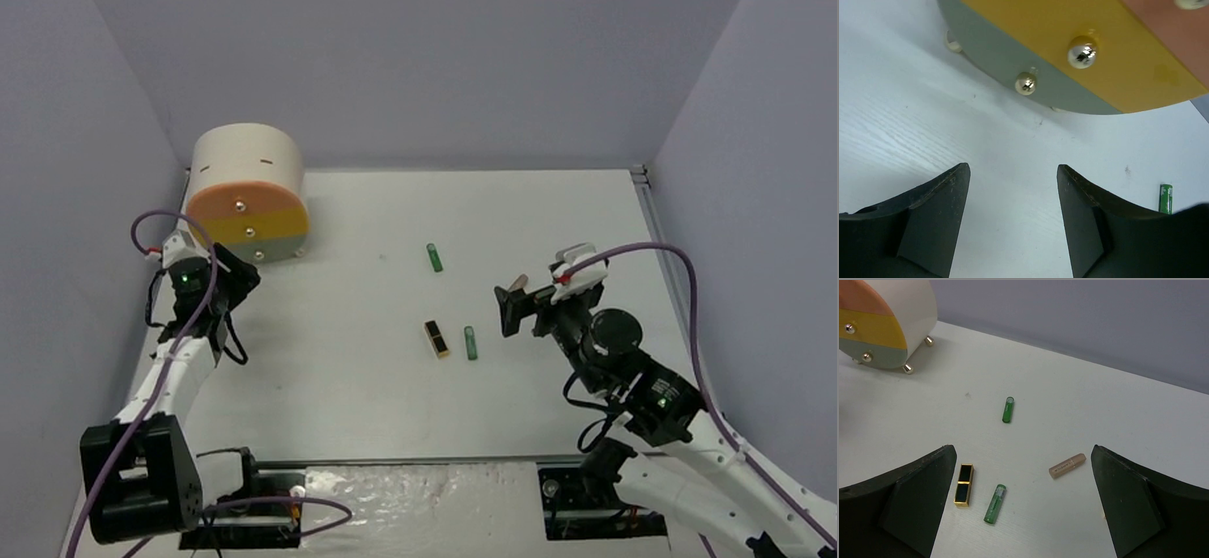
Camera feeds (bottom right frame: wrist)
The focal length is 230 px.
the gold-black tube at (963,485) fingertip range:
29.9 cm
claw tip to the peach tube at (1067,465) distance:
31.8 cm
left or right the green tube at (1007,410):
left
